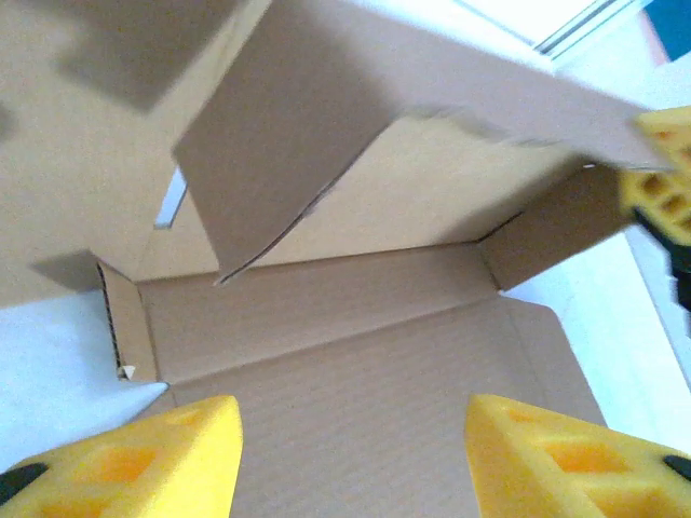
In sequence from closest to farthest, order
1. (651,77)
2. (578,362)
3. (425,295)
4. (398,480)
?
(398,480) → (425,295) → (578,362) → (651,77)

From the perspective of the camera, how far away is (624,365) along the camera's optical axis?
0.47 meters

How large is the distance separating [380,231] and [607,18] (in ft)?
2.12

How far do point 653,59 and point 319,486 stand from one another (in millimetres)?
738

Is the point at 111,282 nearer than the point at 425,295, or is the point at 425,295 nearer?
the point at 111,282

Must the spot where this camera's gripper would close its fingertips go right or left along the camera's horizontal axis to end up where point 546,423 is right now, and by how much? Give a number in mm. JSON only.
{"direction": "right", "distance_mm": 34}

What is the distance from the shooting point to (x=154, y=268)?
19.6cm

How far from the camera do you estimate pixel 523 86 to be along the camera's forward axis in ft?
0.42

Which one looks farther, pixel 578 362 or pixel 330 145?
pixel 578 362

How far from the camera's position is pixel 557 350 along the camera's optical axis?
39.6 cm

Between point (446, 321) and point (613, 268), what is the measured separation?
35.9 cm

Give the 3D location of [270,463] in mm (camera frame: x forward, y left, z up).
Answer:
(206, 37, -100)

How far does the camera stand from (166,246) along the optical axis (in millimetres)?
184

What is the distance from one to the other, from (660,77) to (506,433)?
0.75 m

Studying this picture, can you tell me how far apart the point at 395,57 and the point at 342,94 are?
1.6cm

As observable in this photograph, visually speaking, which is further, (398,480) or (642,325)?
(642,325)

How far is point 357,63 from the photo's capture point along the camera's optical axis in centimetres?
7.7

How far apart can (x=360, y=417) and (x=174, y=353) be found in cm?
11.1

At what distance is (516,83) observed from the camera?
4.95 inches

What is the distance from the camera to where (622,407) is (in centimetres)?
43.1

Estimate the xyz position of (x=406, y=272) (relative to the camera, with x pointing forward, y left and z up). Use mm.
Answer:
(311, -44, -10)

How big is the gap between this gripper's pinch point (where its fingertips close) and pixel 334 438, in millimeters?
152

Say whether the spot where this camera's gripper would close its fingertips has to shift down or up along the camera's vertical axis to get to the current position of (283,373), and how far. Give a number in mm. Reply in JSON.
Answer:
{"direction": "down", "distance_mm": 27}

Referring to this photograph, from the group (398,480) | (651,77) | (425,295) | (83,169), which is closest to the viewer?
(83,169)

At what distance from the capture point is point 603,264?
1.739 feet

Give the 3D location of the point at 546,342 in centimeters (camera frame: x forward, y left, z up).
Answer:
(39.0, -18.5, -7.8)

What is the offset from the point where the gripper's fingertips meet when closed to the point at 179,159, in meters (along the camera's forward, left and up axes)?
(0.021, 0.047, 0.062)
